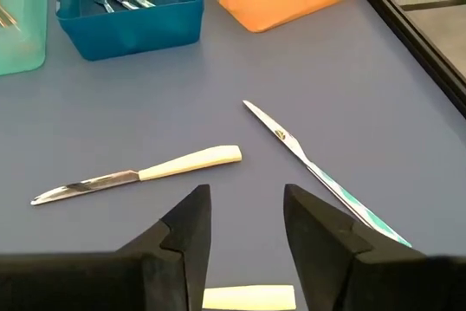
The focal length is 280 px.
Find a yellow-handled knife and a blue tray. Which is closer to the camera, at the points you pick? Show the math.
Yellow-handled knife: at (142, 176), depth ≈ 29.1 cm
Blue tray: at (128, 27), depth ≈ 35.4 cm
Depths: 29.1 < 35.4
Closer: yellow-handled knife
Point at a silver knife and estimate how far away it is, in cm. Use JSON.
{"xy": [314, 174], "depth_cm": 30.0}
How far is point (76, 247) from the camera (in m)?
0.26
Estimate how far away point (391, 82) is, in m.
0.38
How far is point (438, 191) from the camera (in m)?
0.29
